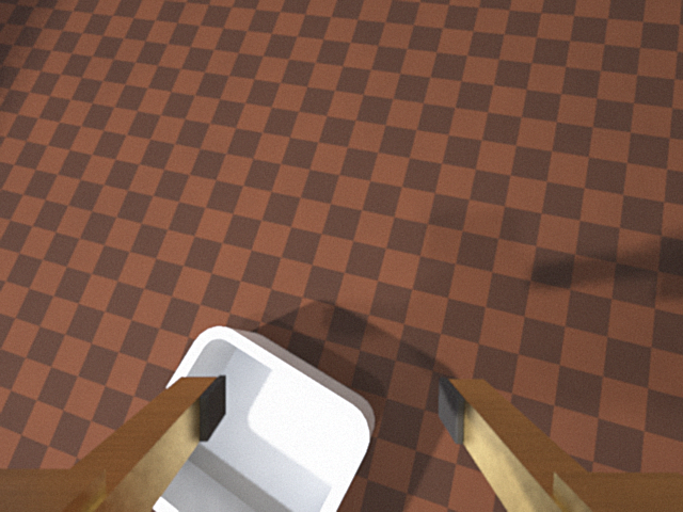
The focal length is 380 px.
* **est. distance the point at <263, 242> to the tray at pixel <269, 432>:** 12.7 centimeters
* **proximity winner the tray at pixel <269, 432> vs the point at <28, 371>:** The tray at pixel <269, 432>
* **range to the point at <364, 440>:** 18.7 centimeters
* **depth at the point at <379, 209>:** 27.0 centimeters
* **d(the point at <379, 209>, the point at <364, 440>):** 15.0 centimeters
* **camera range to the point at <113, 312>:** 27.8 centimeters
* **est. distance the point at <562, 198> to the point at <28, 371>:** 39.7 centimeters
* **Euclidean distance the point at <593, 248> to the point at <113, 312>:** 33.5 centimeters
